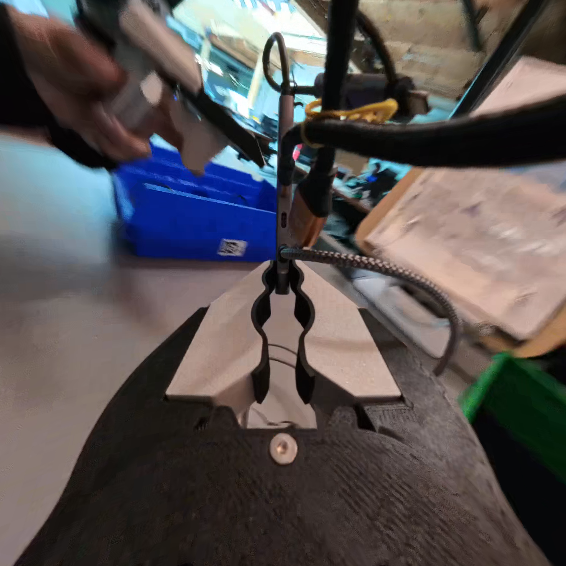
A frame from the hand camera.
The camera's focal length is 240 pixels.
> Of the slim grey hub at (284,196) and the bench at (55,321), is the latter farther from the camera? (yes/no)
yes
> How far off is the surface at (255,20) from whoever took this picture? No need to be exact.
It's roughly 496 centimetres from the lens.
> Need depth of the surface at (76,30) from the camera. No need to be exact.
I'd say 16 centimetres.
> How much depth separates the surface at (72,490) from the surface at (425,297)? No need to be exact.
61 centimetres farther.
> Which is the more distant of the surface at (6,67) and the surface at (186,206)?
Probably the surface at (186,206).
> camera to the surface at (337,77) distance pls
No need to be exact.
I'd estimate 7 centimetres.
